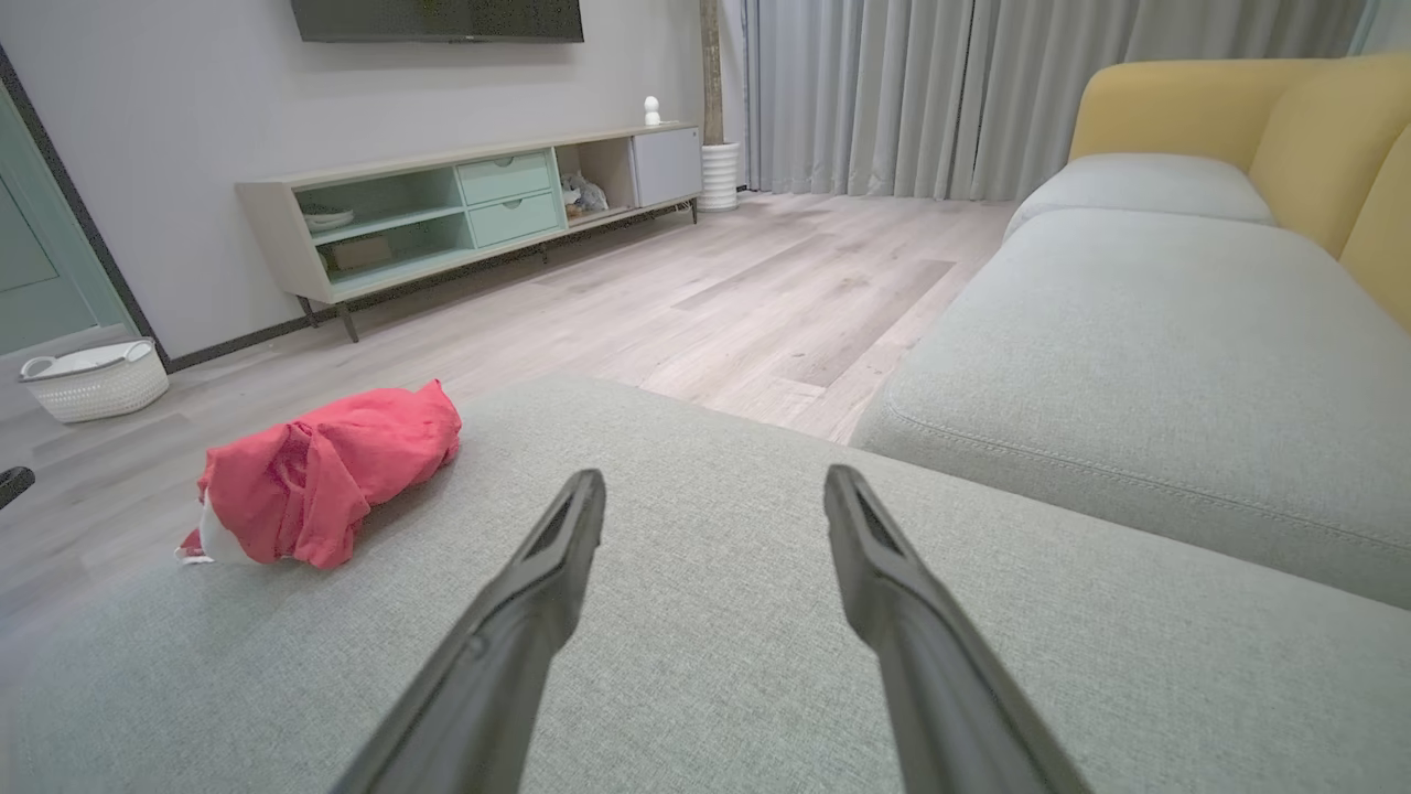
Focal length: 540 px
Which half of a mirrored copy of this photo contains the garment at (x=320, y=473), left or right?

right

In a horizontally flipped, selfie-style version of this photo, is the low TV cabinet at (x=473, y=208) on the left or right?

right

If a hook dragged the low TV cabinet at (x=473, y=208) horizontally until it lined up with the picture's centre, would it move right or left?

right

